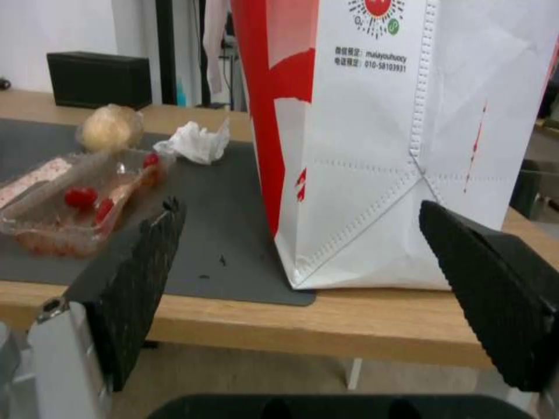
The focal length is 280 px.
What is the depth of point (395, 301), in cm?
28.7
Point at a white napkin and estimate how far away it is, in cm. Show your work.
Pixel: (201, 146)
Edge pixels: (153, 146), (229, 140)
Size in the image = √((229 − 153)² + (146 − 140)²) = 76 px
Physical size ≈ 13.6 cm
Depth = focal length × physical size / size in the image = 280 × 13.6 / 76 = 50.1 cm
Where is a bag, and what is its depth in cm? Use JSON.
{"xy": [389, 105], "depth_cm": 23.3}
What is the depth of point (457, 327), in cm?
26.9
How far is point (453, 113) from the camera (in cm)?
23.4
